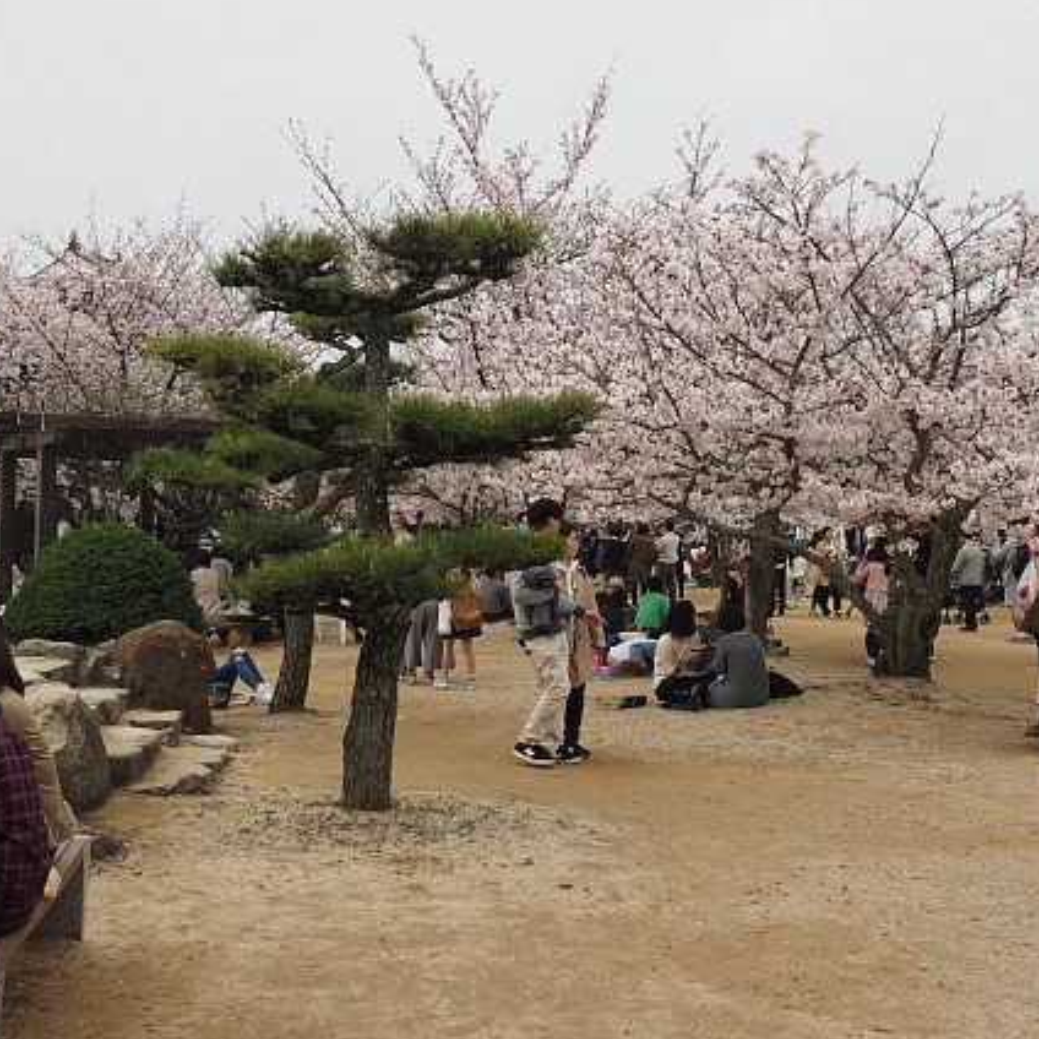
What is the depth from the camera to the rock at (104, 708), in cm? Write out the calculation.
Opposite edges: (78, 693), (126, 693)
Actual size parallel to the image plane ≈ 33.2 cm
Size in the image = 126 - 78 = 48 px
Focal length ≈ 1380 px
Depth = focal length × actual size / size in the image = 1380 × 33.2 / 48 = 954.5 cm
